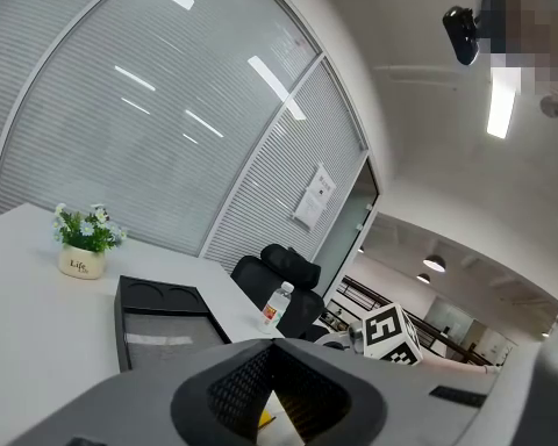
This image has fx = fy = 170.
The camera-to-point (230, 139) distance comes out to 89.3 centimetres.
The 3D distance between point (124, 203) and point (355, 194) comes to 276.5 centimetres.
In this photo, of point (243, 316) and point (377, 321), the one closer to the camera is point (377, 321).
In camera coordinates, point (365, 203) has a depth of 256.8 centimetres.
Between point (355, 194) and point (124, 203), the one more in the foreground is point (124, 203).
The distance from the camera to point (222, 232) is 101.2 centimetres.
